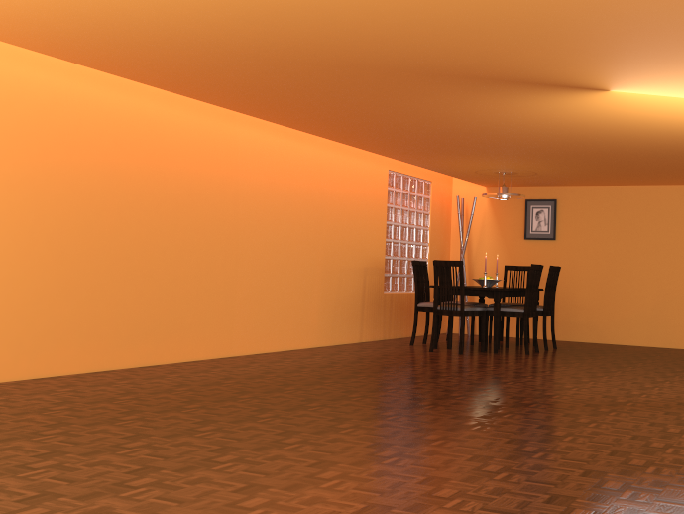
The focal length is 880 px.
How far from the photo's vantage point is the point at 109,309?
220 inches

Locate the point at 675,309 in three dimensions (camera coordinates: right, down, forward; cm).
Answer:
(348, 55, 899)

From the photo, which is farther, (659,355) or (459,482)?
(659,355)

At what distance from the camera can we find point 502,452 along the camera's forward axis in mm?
3361

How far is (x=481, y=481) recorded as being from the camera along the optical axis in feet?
9.46

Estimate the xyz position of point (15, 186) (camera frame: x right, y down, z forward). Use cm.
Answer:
(-179, -39, 496)

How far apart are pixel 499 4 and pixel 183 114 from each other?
3295 millimetres

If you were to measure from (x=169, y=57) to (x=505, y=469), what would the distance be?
266cm

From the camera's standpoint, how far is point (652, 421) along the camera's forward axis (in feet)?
13.8

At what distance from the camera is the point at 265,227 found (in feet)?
23.0

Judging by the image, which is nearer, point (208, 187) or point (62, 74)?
point (62, 74)

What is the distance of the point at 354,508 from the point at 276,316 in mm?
4702

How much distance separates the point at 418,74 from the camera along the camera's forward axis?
4.57m

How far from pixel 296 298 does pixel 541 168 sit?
2644 mm

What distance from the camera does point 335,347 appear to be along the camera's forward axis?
7779 mm

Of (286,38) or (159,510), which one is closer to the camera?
(159,510)

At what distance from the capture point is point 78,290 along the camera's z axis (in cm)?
538

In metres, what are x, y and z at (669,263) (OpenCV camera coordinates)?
(3.44, 0.07, 9.03)

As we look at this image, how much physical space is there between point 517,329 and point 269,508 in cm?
644

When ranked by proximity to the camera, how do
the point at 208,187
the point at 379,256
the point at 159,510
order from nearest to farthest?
the point at 159,510
the point at 208,187
the point at 379,256

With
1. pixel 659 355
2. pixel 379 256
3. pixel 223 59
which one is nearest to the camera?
pixel 223 59

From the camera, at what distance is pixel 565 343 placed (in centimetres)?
917

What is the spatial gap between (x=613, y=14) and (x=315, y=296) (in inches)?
186
